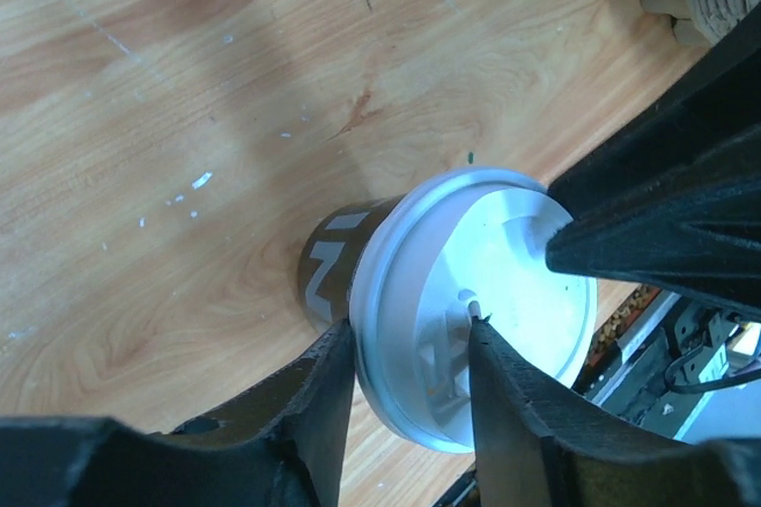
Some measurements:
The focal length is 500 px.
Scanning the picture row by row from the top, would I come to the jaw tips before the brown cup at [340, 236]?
No.
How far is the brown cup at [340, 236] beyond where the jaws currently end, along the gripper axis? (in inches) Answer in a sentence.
Along the tool axis, the brown cup at [340, 236] sits beyond the tool tip by 2.1 in.
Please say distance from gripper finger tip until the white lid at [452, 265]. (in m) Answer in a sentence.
The gap from the gripper tips to the white lid at [452, 265] is around 0.028 m.
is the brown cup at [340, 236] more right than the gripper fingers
No
